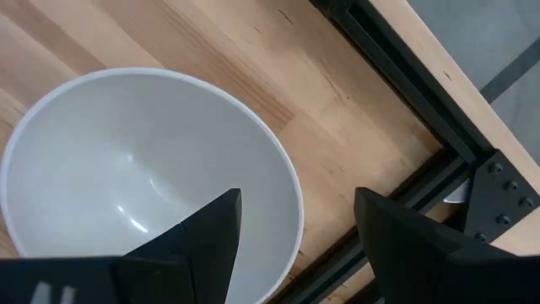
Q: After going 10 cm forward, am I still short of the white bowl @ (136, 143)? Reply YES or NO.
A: NO
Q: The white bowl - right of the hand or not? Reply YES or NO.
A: NO
